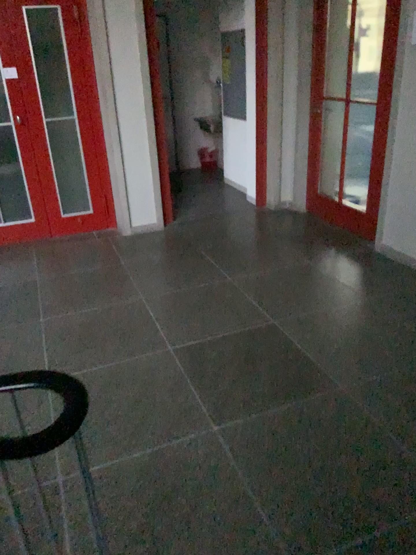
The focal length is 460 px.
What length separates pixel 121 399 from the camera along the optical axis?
228cm

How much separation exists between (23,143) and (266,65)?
242 centimetres

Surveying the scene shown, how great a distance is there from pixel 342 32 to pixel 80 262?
2931mm

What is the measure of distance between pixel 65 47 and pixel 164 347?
9.26 ft

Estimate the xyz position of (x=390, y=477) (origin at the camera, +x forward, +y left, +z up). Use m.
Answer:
(1.79, -0.71, -0.79)

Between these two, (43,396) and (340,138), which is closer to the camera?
(43,396)

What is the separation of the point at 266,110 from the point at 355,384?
129 inches

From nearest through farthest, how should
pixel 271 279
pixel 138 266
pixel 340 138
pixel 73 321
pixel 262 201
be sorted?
1. pixel 73 321
2. pixel 271 279
3. pixel 138 266
4. pixel 340 138
5. pixel 262 201

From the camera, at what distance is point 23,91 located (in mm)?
3916

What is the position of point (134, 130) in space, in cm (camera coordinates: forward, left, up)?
(413, 65, 126)

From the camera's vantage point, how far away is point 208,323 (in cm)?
289

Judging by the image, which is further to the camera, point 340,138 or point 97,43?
point 340,138

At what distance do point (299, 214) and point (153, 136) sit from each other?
64.5 inches

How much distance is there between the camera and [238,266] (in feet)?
11.9

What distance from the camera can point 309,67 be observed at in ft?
14.1

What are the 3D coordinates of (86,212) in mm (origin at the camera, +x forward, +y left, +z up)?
(4531, 1176, 576)

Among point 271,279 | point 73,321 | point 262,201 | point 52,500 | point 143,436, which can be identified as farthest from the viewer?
point 262,201

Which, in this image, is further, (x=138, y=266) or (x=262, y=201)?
(x=262, y=201)

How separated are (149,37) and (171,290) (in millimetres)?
2297

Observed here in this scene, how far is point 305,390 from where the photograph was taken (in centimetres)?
227

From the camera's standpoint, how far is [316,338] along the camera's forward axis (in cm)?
268

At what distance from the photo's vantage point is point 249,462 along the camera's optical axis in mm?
1893

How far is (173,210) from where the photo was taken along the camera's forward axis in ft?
16.2
